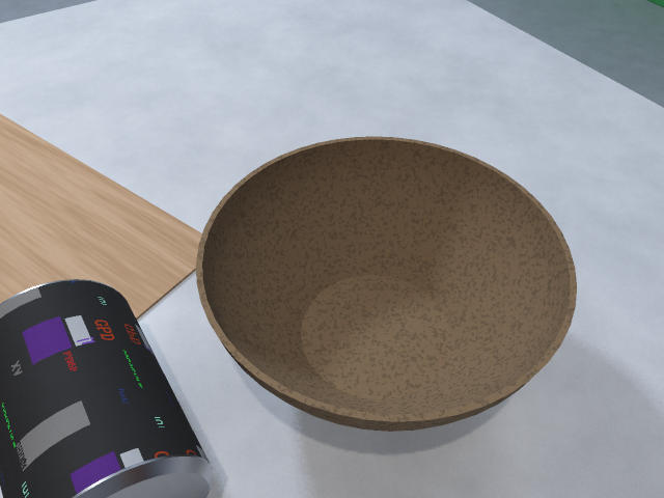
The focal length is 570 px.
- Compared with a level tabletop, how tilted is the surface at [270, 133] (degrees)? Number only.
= 0
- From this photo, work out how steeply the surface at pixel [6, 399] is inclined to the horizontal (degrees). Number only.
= 34
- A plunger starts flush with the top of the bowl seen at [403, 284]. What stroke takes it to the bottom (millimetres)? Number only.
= 69
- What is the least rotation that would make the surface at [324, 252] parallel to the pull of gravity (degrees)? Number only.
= 41
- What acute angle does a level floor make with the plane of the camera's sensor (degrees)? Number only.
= 43
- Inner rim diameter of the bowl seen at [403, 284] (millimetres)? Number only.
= 170
